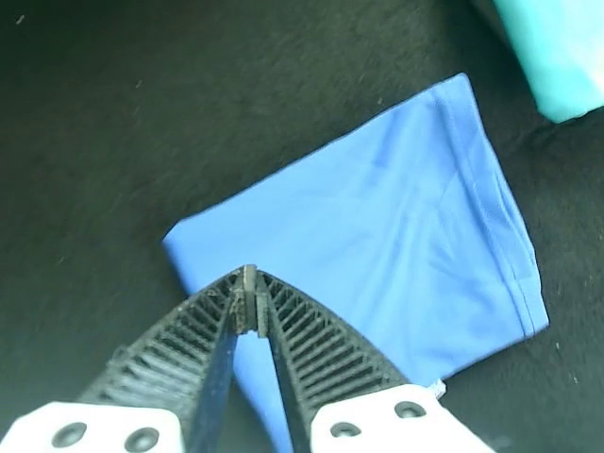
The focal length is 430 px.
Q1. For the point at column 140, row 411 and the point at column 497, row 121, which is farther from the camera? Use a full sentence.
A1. Of the point at column 140, row 411 and the point at column 497, row 121, the more distant from the viewpoint is the point at column 497, row 121.

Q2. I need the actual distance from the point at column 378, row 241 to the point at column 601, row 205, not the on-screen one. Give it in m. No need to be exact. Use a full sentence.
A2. The distance from the point at column 378, row 241 to the point at column 601, row 205 is 0.14 metres.

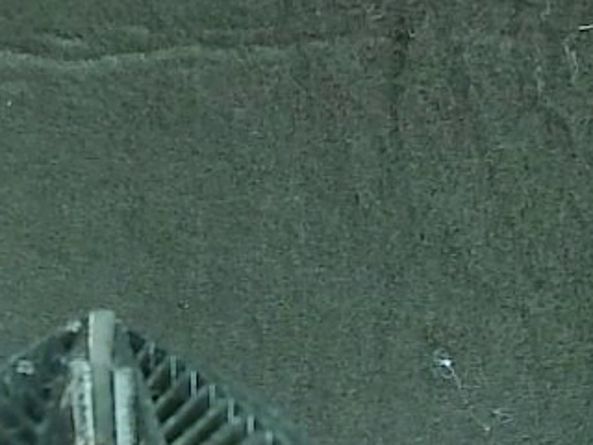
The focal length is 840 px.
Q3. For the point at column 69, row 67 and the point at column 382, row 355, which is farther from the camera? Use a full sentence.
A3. Of the point at column 69, row 67 and the point at column 382, row 355, the more distant from the viewpoint is the point at column 382, row 355.

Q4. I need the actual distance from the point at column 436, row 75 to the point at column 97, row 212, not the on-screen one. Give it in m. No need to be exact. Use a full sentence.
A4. The distance from the point at column 436, row 75 to the point at column 97, row 212 is 0.11 metres.

